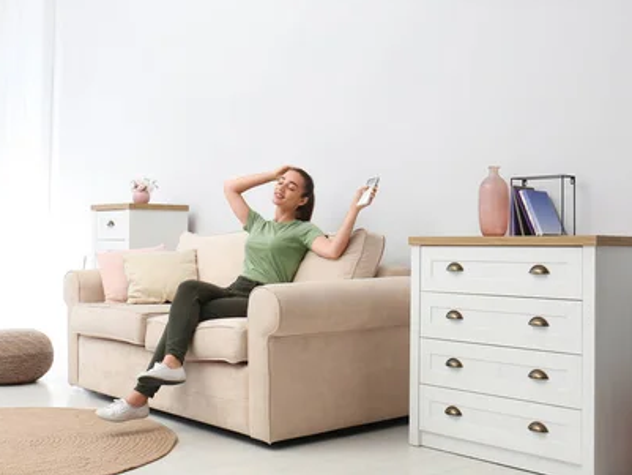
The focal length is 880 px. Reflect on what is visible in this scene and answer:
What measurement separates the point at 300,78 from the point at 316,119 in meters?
0.28

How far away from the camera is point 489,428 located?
3.18 m

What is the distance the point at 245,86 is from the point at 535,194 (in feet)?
7.58

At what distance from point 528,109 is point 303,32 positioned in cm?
158

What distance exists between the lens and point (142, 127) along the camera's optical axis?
6.09 m

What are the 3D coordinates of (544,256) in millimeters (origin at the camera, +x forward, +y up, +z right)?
(3049, -65, 787)

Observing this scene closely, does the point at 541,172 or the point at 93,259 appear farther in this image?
the point at 93,259

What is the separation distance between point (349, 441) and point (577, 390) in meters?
0.99

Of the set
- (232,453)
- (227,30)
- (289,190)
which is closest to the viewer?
(232,453)

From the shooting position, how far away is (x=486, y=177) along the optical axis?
12.4 ft

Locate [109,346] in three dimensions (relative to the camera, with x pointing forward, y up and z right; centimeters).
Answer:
(426, -53, -100)

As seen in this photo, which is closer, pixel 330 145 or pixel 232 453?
pixel 232 453

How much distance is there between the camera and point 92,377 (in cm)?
439

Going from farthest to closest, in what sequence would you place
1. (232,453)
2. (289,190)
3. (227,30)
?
(227,30) → (289,190) → (232,453)

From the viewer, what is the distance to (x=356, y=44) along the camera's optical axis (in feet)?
14.8

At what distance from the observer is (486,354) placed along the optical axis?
321cm

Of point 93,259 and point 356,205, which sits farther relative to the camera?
point 93,259

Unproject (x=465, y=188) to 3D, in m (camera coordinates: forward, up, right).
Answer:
(3.96, 0.22, 0.67)

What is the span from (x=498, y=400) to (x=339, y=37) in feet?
7.39

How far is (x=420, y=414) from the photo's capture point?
3.43 meters

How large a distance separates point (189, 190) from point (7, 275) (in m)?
2.06

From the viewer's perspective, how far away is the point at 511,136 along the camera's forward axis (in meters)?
3.79

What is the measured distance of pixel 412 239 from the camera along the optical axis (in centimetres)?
346
